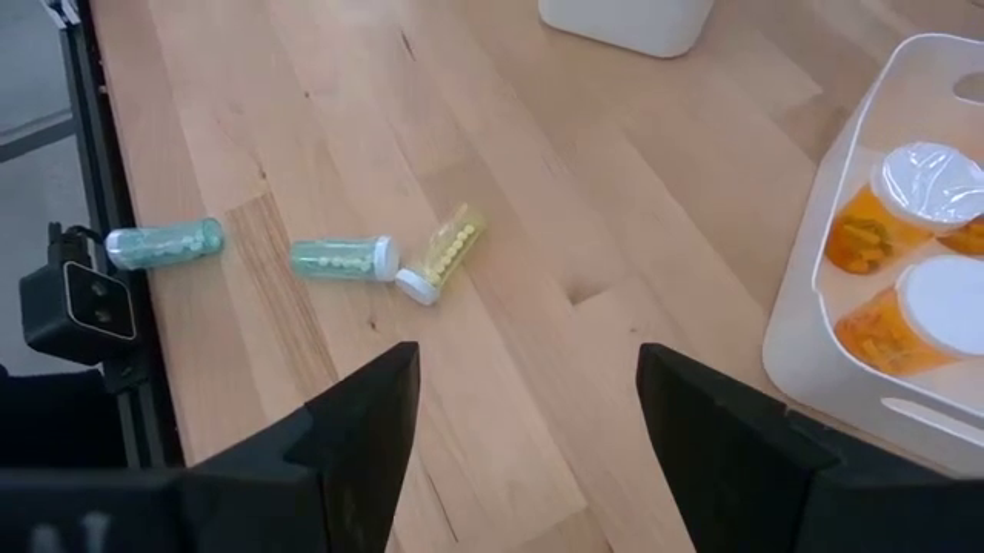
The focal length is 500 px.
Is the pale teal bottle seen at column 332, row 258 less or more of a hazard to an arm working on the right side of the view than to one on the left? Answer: Less
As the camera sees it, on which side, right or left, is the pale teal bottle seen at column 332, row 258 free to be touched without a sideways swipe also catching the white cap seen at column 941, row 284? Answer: Left
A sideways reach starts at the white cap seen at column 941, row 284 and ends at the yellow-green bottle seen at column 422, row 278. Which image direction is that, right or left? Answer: Left
